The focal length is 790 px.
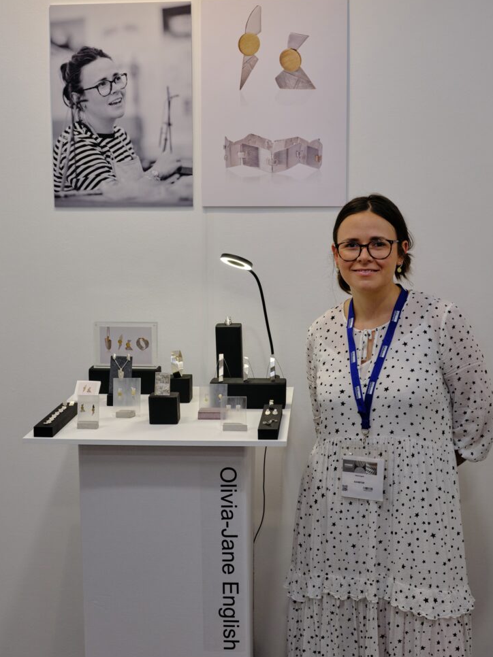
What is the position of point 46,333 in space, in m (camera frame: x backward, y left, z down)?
(-3.10, 0.79, 0.02)

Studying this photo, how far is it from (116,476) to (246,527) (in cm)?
42

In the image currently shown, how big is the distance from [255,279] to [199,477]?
0.84 metres

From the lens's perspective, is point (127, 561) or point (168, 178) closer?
point (127, 561)

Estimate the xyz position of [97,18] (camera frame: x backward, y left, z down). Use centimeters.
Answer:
(-288, 55, -114)

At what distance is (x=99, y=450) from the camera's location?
93.5 inches

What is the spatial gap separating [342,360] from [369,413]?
0.18 meters

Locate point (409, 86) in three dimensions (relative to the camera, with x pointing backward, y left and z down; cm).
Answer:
(-284, -59, -88)

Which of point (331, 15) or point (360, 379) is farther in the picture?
point (331, 15)

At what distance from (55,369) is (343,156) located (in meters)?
1.39

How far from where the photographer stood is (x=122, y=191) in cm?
297

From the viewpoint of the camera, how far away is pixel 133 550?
242 centimetres

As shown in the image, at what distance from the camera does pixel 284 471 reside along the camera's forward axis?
310cm

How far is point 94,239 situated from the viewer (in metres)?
3.02

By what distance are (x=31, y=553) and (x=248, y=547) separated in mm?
1212

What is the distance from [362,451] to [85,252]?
54.7 inches

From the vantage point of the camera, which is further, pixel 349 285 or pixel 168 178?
pixel 168 178

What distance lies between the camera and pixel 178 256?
3.00 meters

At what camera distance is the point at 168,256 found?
118 inches

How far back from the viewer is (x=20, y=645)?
10.6 ft

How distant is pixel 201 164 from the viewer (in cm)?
292
